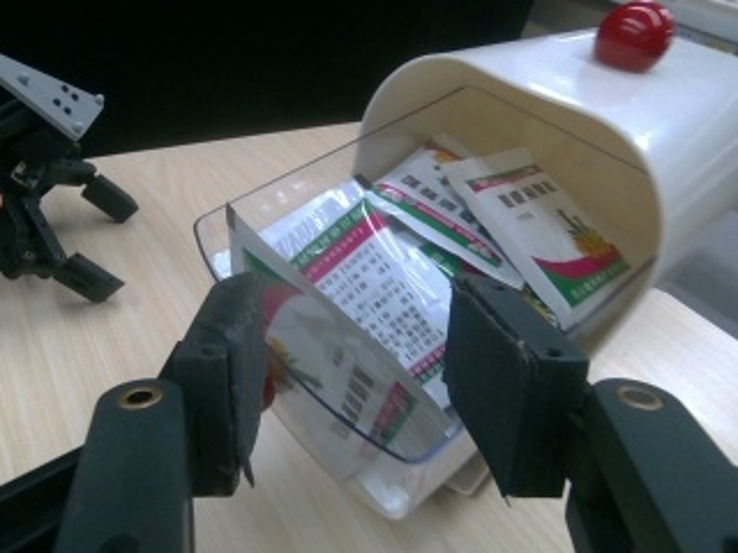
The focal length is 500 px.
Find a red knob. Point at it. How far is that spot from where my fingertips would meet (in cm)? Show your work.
Where the fingertips would meet: pixel (350, 305), depth ≈ 11.2 cm
Red knob: pixel (633, 33), depth ≈ 18.1 cm
Ahead = object depth - fingertip depth = 18.1 - 11.2 = 6.9 cm
Right of the fingertips ≈ 10.9 cm
Down from the fingertips ≈ -9.5 cm
Total distance = sqrt(ahead^2 + right^2 + down^2) = sqrt(6.9^2 + 10.9^2 + (-9.5)^2) = 16.0 cm
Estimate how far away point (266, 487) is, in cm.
26.5
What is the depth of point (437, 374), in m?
0.167
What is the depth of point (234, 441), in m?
0.077
